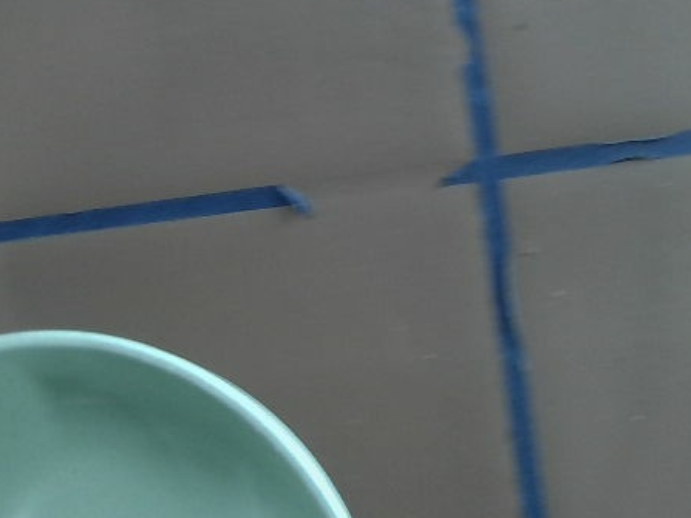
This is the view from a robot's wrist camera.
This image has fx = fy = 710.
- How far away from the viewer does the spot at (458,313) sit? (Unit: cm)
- 30.7 centimetres.
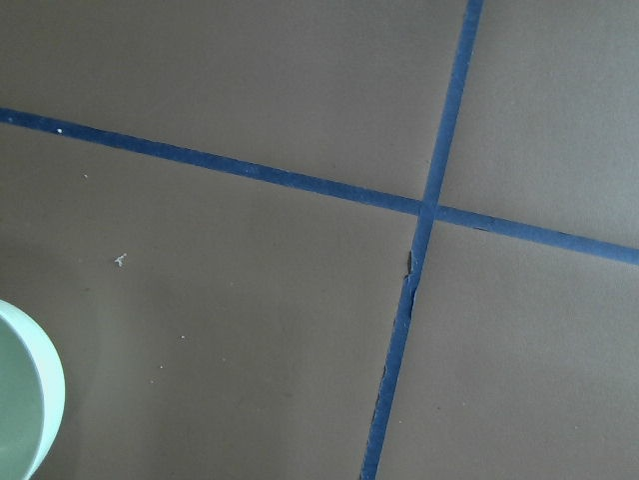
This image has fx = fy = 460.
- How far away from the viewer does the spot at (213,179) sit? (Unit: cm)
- 30.9 centimetres.
